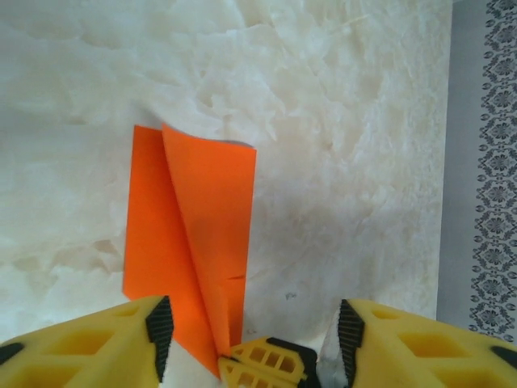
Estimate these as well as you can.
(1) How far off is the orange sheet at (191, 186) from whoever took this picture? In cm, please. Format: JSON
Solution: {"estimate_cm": 22}
